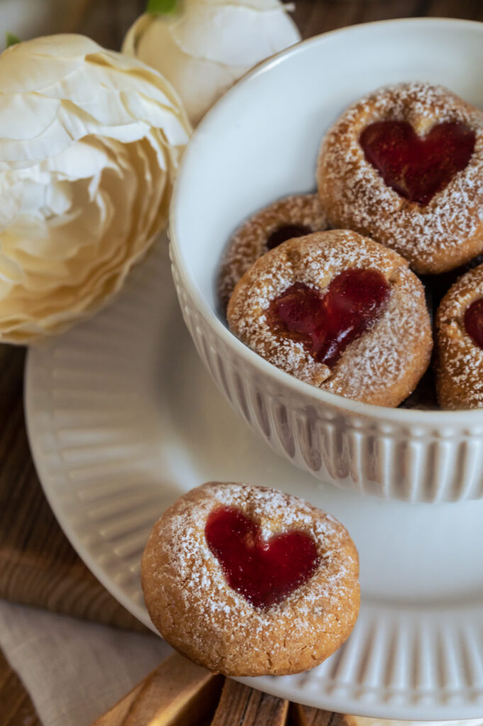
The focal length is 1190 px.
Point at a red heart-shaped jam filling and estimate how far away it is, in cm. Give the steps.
Position in the image: (330, 312)
Edges: (274, 331), (389, 291)
Size in pixels = √((389 − 274)² + (331 − 291)²) = 122 px
Physical size ≈ 2.8 cm
Depth = focal length × physical size / size in pixels = 1190 × 2.8 / 122 = 27.3 cm
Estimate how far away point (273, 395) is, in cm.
26.2
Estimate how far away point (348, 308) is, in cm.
27.4
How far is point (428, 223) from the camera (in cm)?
28.3
